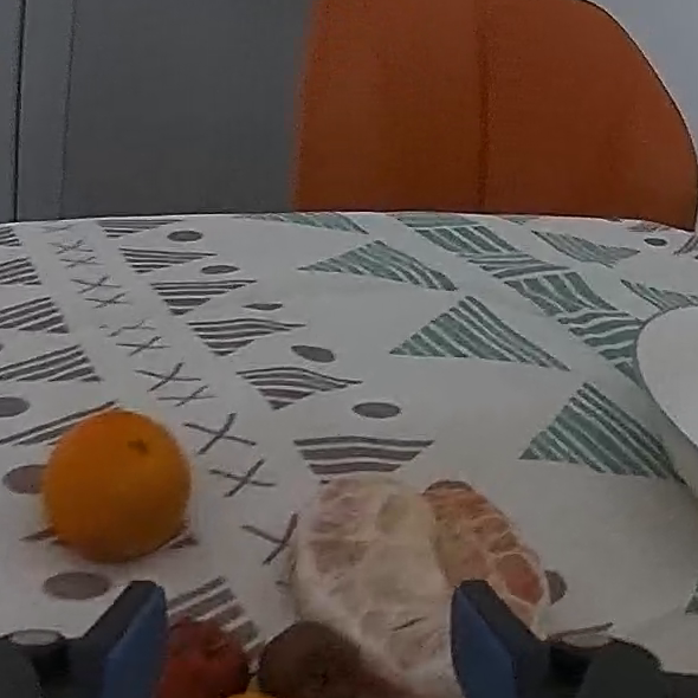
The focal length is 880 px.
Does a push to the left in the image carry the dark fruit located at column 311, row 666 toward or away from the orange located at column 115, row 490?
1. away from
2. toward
2. toward
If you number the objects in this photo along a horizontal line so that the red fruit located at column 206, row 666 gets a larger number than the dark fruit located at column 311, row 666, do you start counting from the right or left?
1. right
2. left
1. right
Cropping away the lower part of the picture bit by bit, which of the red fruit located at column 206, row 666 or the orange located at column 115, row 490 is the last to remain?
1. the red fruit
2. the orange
2. the orange
